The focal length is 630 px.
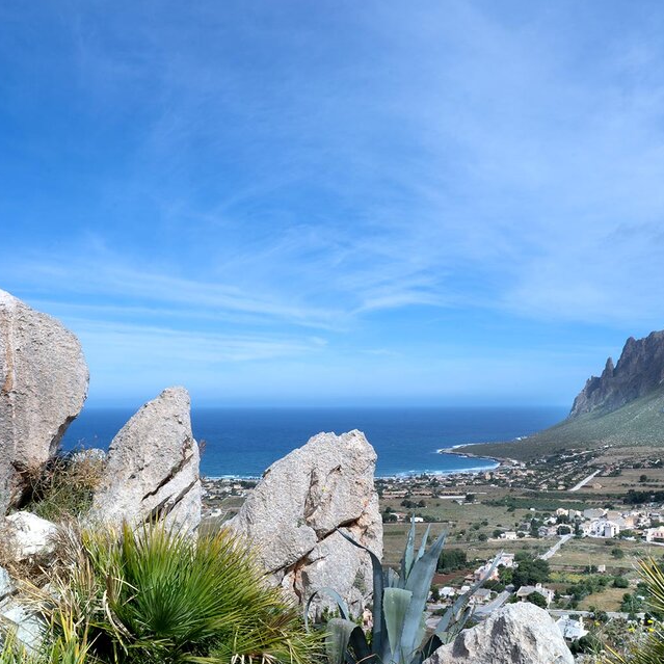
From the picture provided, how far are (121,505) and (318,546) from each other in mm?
2564

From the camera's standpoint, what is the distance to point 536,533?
1428 inches

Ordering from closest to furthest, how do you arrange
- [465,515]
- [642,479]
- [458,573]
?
1. [458,573]
2. [465,515]
3. [642,479]

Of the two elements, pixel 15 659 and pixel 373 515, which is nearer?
pixel 15 659

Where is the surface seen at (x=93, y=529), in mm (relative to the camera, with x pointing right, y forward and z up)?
(-2515, 6721, -2090)

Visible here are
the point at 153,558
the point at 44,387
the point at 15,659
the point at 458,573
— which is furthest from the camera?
the point at 458,573

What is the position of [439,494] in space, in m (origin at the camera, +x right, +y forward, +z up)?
(10.57, 61.57, -16.03)

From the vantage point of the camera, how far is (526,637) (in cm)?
422

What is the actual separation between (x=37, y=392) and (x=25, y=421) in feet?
1.17

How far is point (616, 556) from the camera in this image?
2532cm

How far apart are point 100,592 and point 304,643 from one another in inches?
78.3

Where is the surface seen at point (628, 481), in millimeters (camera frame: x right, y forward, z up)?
(29642, 61846, -15022)

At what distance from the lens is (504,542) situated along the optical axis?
3284 centimetres

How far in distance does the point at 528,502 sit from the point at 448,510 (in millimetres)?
10295

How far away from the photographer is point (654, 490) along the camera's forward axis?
52.4 m

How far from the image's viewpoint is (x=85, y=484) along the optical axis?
819cm

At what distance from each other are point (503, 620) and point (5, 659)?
11.4 ft

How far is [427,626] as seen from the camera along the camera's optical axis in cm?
723

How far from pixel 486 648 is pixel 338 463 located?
4.66 meters

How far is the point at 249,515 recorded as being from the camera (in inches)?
322

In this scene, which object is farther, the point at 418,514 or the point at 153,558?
the point at 418,514

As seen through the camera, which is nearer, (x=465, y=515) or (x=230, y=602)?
(x=230, y=602)

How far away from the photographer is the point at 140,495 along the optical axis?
814cm
